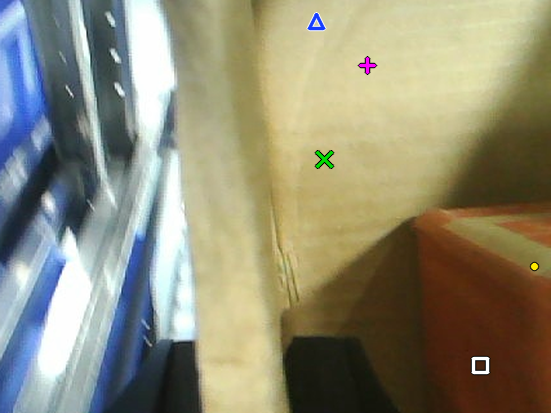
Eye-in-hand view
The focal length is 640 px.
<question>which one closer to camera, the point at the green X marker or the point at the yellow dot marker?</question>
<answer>The point at the yellow dot marker</answer>
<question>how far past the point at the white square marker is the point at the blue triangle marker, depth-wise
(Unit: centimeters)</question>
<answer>4.9 centimeters</answer>
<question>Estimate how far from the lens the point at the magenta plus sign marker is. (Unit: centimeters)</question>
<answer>23.3 centimeters</answer>
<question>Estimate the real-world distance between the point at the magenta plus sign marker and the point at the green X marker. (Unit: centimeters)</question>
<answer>3.7 centimeters</answer>
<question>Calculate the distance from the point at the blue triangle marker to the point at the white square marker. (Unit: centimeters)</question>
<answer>12.5 centimeters</answer>
